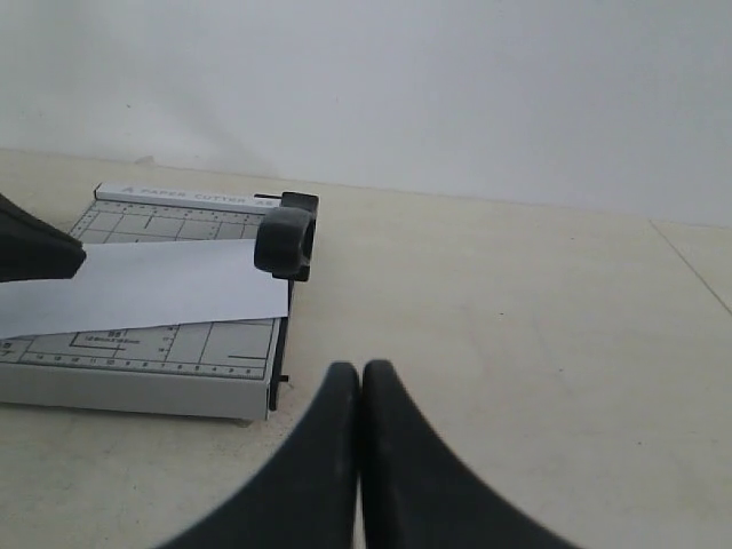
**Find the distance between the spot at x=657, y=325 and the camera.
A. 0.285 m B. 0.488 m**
B. 0.488 m

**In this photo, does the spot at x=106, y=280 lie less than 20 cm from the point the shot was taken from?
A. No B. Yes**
A. No

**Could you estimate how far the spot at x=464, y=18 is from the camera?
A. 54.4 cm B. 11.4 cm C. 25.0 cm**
A. 54.4 cm

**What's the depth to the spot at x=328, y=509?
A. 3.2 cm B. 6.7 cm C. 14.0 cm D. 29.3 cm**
B. 6.7 cm

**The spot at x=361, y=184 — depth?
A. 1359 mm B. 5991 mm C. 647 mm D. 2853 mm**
C. 647 mm

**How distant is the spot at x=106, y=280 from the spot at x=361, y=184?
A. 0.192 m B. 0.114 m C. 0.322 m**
C. 0.322 m

